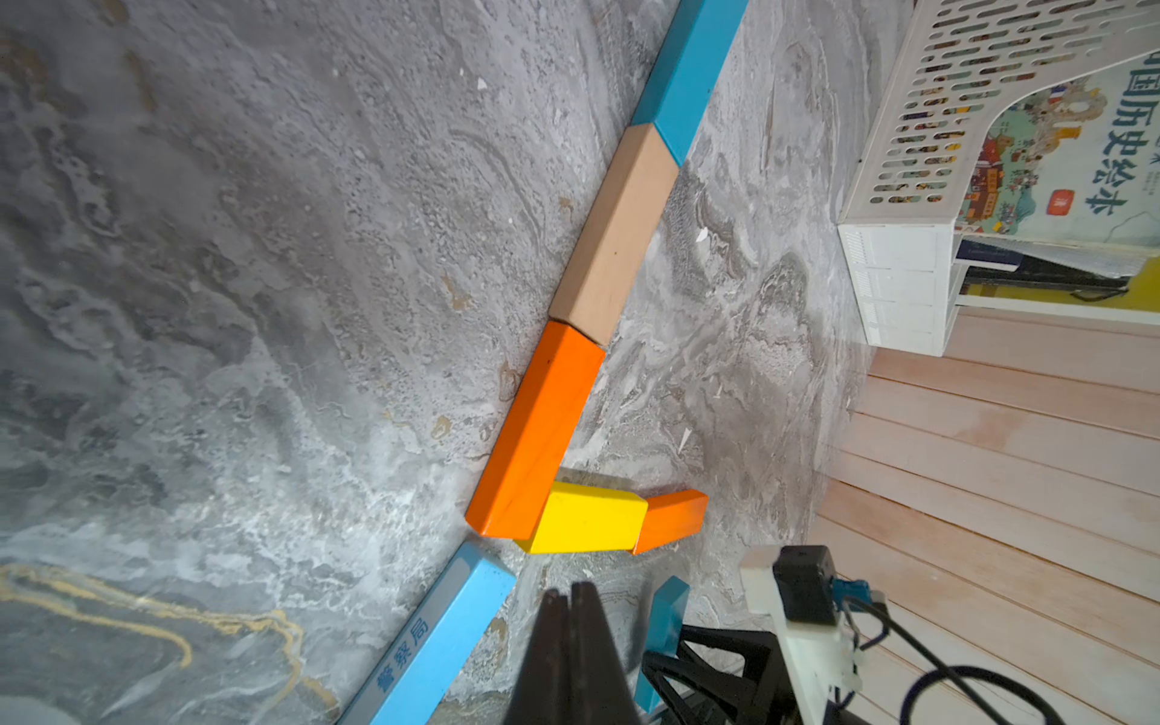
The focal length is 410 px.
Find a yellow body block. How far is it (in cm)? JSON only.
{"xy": [594, 519], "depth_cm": 21.3}
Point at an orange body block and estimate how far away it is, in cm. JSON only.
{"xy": [562, 373], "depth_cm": 17.5}
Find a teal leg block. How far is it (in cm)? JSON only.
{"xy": [662, 112], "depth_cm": 17.9}
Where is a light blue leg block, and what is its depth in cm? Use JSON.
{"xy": [408, 683], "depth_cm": 15.8}
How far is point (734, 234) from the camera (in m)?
0.274
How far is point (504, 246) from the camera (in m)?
0.157
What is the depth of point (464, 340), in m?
0.155
